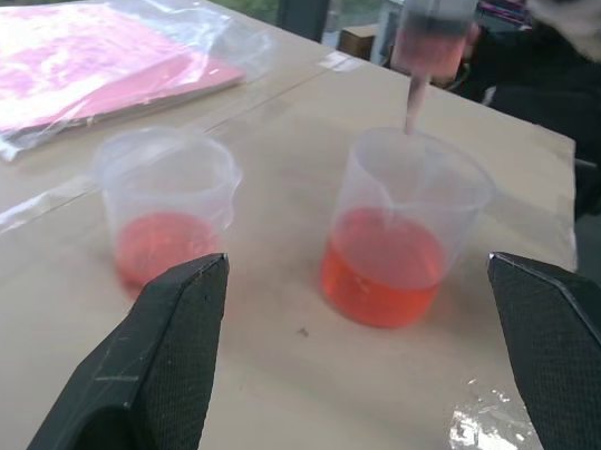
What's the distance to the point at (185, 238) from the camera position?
10.2 in.
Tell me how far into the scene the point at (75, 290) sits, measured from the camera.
10.4 in.
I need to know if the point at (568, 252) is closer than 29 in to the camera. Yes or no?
Yes.
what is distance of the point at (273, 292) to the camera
11.6 in.
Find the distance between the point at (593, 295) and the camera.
2.7 in.
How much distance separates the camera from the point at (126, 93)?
17.4 in.
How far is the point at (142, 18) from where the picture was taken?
23.0 in.
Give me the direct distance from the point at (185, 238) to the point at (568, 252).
13.3 in.
